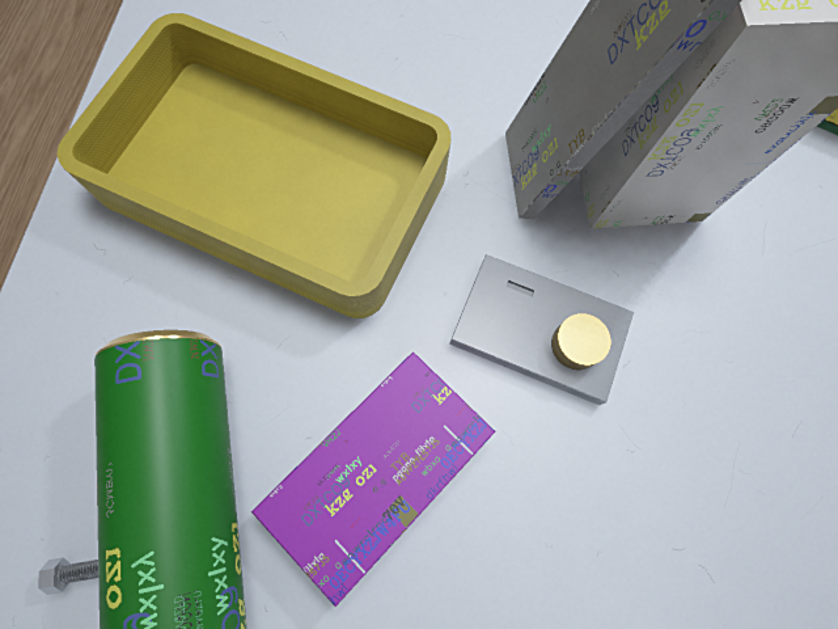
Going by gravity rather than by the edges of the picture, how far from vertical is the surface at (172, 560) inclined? around 68 deg
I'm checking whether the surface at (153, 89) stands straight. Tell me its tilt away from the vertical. around 0 deg
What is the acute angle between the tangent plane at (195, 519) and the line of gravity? around 48 deg
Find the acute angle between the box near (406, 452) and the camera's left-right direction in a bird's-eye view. around 46 deg
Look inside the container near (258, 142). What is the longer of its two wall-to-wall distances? around 0.163 m
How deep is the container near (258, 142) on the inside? around 0.030 m
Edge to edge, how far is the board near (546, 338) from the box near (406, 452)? around 0.020 m
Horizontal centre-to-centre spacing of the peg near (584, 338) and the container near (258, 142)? around 0.190 m
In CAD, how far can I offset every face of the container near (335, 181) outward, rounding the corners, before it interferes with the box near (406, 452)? around 0.032 m
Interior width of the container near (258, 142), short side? around 0.095 m
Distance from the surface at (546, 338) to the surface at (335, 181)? around 0.145 m
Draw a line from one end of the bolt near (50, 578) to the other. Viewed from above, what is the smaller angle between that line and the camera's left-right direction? around 9 deg
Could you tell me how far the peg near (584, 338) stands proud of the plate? around 0.013 m
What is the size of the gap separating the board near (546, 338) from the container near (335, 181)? around 0.039 m
